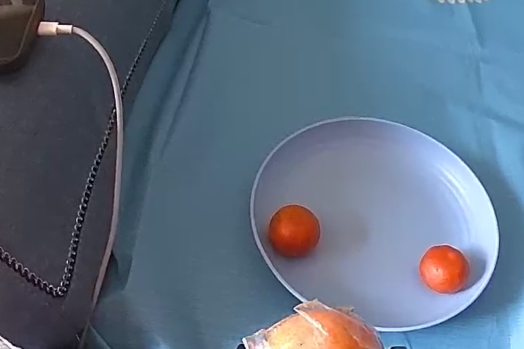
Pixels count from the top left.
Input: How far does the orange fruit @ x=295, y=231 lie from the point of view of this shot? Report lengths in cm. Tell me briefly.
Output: Looks like 39.1 cm.
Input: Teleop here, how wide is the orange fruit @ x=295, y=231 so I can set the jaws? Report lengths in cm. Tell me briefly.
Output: About 3.8 cm, judging by the image.
